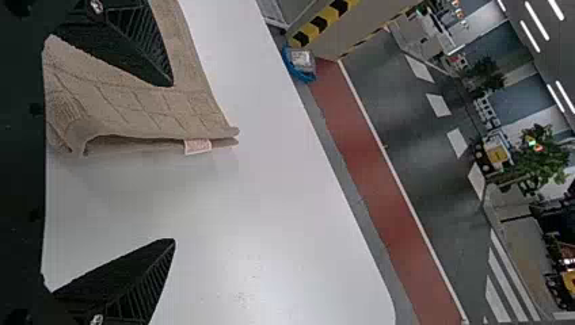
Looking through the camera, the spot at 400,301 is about 2.07 m away.
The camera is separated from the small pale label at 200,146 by 0.28 m.
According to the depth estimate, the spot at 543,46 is 8.97 m from the camera.
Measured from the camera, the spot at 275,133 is 0.42 m away.
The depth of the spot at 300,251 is 0.36 m.
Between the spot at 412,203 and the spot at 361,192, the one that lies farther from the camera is the spot at 412,203.
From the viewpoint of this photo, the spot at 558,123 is 10.89 m away.
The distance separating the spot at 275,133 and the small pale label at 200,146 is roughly 0.16 m.
